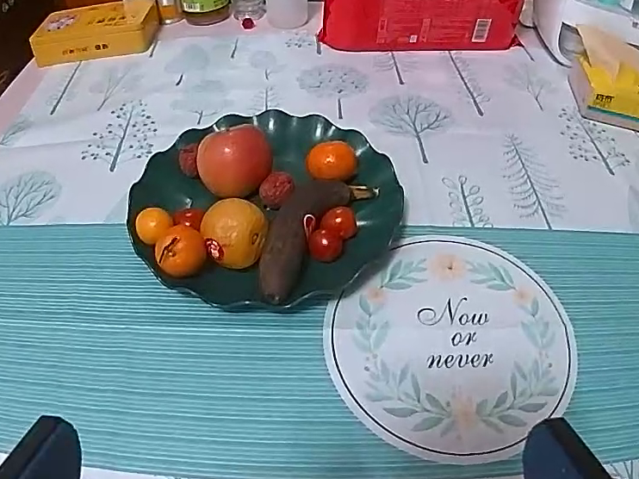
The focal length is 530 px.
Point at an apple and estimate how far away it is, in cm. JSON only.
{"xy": [234, 160], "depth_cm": 44.8}
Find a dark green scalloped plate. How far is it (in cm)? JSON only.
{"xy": [162, 183], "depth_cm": 48.5}
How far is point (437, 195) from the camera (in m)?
0.491
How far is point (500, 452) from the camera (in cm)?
33.4
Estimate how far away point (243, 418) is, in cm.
35.6
